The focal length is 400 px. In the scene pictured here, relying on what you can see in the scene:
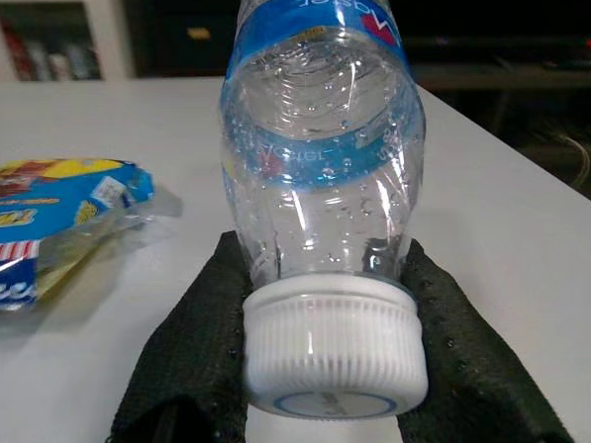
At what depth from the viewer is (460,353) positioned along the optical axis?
2.41 inches

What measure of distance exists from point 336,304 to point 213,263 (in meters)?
0.029

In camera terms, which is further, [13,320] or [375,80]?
[13,320]

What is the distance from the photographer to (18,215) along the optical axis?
0.204 metres

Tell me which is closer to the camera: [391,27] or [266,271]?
[266,271]

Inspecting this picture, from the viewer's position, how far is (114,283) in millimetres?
223

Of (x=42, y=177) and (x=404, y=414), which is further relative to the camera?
(x=42, y=177)

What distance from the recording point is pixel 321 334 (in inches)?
2.34

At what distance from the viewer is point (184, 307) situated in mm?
68

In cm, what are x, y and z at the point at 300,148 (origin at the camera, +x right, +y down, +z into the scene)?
(0.1, -1.6, 8.5)

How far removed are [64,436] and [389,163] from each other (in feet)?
0.503

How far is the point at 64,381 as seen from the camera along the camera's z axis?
16.8 centimetres

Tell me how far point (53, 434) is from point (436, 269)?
153 mm

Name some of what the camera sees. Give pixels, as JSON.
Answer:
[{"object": "clear plastic bottle", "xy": [319, 184]}]

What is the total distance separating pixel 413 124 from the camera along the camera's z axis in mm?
93

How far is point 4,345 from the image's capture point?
0.603 feet

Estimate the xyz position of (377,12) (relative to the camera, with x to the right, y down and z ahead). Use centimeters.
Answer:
(2.1, -5.3, 10.1)
